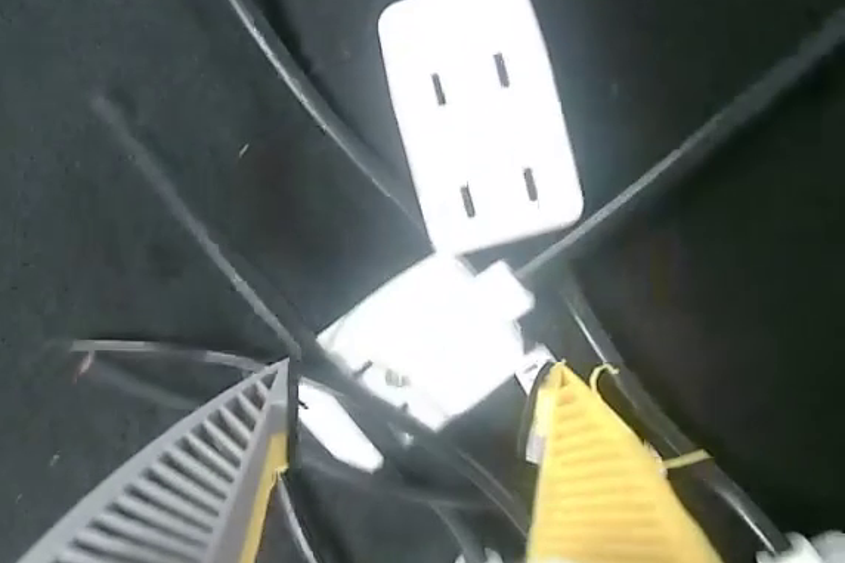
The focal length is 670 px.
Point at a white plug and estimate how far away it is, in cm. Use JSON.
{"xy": [424, 328], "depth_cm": 13.8}
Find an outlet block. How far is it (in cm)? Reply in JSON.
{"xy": [483, 99], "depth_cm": 13.9}
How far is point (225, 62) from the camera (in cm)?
14.9
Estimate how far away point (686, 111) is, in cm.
13.4
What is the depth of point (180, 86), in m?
0.152
